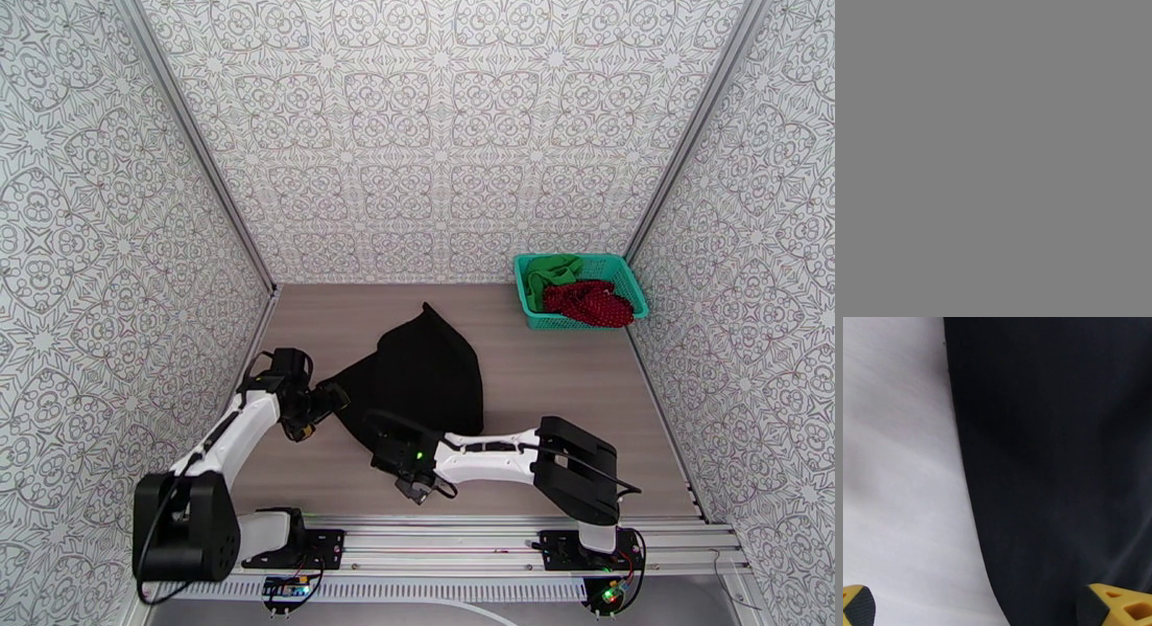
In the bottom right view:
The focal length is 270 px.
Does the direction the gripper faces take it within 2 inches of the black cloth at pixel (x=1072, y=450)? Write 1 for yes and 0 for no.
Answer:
0
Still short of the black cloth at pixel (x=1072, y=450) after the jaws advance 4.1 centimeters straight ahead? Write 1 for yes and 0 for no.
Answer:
1
